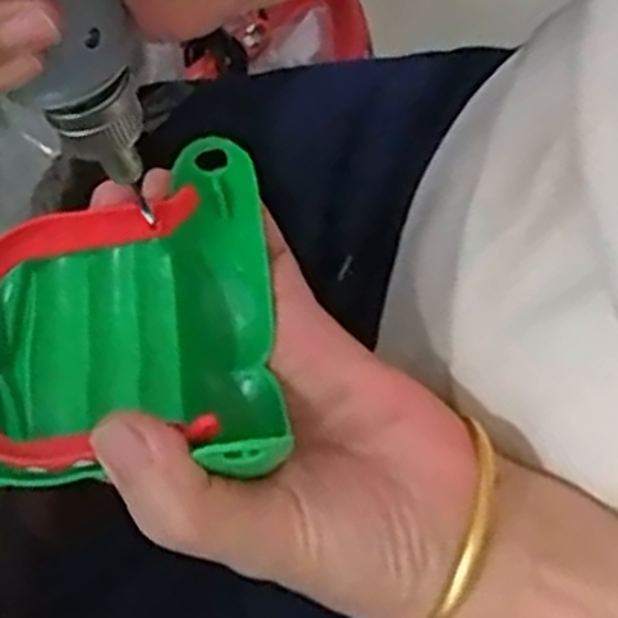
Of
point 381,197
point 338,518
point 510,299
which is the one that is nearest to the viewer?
point 338,518

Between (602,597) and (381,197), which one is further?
(381,197)

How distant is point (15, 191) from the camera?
33.5 centimetres

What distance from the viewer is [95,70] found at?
0.673 feet

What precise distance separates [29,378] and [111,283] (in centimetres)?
3.6

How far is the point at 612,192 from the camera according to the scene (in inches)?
10.73

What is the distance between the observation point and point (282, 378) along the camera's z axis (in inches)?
11.62

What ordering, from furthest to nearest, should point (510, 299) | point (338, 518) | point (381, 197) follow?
point (381, 197), point (510, 299), point (338, 518)

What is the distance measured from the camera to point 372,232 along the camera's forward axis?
1.438 feet

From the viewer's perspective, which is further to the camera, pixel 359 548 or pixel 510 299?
pixel 510 299

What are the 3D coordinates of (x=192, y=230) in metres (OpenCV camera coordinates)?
(-0.035, -0.024, 0.286)

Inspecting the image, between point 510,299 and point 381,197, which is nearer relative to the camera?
point 510,299

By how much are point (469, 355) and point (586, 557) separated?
66 millimetres

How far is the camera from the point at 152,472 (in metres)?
0.233

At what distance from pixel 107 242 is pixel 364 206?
18.8 cm

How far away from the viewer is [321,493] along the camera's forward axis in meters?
0.264

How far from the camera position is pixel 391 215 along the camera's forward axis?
0.439 m

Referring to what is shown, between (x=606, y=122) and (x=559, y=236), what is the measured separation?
4.0 centimetres

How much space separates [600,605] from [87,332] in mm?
149

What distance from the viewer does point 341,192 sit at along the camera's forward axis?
1.471 feet

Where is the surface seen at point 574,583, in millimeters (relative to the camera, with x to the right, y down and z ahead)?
(64, 67, 272)

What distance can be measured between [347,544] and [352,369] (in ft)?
0.175

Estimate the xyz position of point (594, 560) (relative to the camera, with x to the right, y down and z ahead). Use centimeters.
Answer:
(7.0, 6.2, 27.4)
